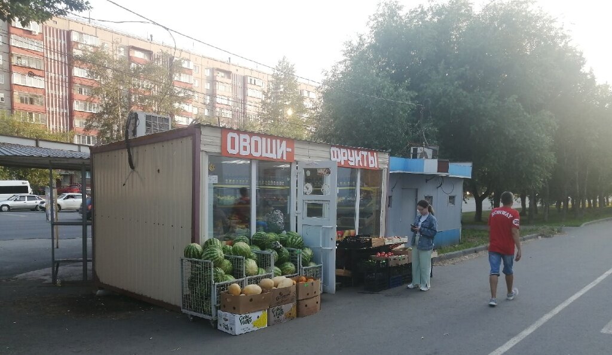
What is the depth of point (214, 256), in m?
6.500
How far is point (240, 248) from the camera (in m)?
7.039
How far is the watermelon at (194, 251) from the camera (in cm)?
665.2
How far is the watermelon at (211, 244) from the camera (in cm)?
687.5
